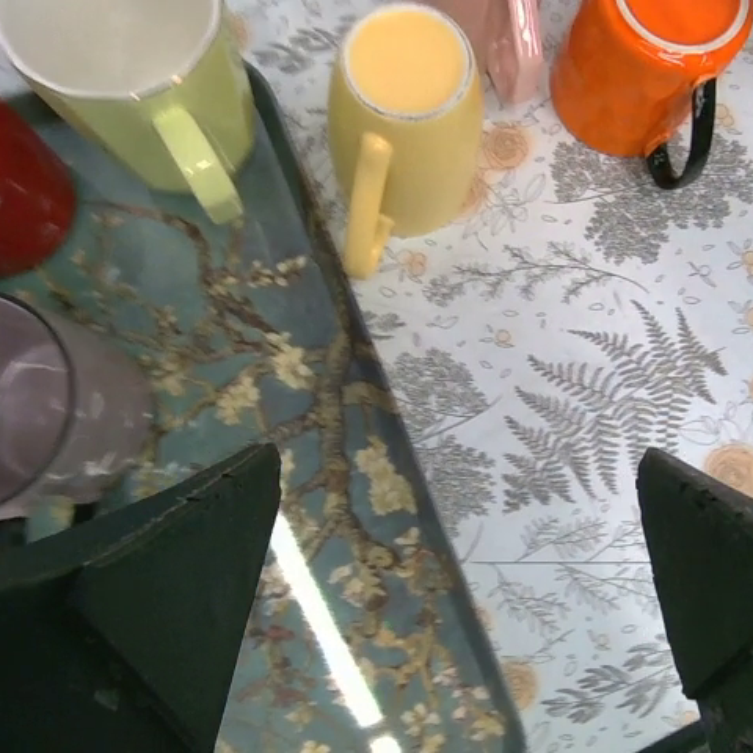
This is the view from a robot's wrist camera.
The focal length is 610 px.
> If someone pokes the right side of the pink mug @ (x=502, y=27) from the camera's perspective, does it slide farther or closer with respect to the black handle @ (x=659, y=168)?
farther
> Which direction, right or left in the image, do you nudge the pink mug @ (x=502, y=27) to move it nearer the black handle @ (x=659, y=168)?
right
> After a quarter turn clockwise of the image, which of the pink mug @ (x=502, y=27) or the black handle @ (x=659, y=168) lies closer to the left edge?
the black handle
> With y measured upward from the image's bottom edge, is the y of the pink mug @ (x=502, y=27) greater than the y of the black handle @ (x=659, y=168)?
yes
